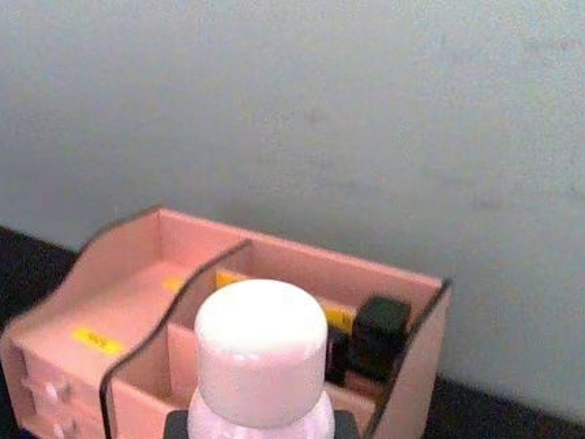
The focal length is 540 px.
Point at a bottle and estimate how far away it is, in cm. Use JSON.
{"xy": [261, 426], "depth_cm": 12.9}
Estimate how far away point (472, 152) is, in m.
0.425
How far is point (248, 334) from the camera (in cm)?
12.3
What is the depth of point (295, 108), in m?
0.497
